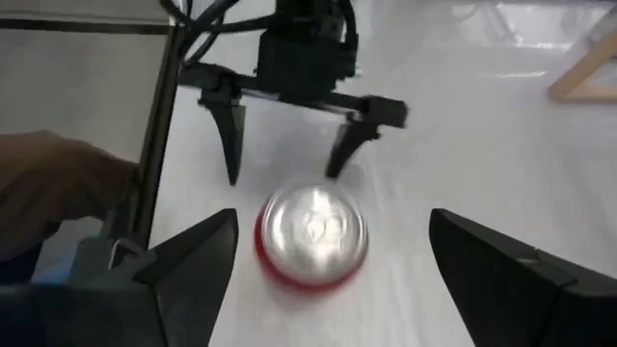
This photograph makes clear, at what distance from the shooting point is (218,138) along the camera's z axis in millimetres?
324

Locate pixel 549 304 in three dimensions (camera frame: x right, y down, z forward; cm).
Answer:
(4.8, 2.6, 6.2)

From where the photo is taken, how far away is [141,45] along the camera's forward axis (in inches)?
48.24

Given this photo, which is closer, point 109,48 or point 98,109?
point 98,109

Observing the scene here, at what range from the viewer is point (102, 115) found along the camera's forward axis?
1.06 meters

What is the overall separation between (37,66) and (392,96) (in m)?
1.37

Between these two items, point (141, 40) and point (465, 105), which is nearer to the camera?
point (465, 105)

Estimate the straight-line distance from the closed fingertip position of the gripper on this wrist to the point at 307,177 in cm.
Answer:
20.2

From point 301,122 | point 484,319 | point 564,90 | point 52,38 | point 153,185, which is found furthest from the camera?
point 52,38

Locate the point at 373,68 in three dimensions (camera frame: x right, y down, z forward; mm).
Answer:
(83, -131, 393)

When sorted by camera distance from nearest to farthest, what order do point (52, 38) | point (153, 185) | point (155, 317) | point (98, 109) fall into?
1. point (155, 317)
2. point (153, 185)
3. point (98, 109)
4. point (52, 38)

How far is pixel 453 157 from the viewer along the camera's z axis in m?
0.34

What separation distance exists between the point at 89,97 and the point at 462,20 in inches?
46.41

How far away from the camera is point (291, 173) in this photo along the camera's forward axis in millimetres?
311

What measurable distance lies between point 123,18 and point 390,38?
4.016 ft

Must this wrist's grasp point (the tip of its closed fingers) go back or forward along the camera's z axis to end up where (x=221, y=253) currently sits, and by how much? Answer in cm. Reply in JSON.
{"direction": "back", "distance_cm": 2.2}

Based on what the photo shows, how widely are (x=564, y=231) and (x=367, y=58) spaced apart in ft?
0.94

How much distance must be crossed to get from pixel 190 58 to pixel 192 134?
10.4 centimetres

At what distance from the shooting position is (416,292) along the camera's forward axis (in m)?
0.27

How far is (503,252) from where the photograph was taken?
0.07m

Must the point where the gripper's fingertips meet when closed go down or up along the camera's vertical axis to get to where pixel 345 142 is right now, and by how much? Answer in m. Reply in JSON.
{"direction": "up", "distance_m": 0.045}

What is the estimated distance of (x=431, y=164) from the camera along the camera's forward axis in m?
0.33

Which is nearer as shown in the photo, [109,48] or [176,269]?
[176,269]

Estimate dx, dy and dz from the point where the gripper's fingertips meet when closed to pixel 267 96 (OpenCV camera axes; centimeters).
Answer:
(-4.3, -8.1, 14.8)

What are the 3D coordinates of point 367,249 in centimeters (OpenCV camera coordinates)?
(5.4, 6.8, 28.1)

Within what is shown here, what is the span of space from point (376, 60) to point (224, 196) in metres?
0.26

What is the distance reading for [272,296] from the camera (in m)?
0.26
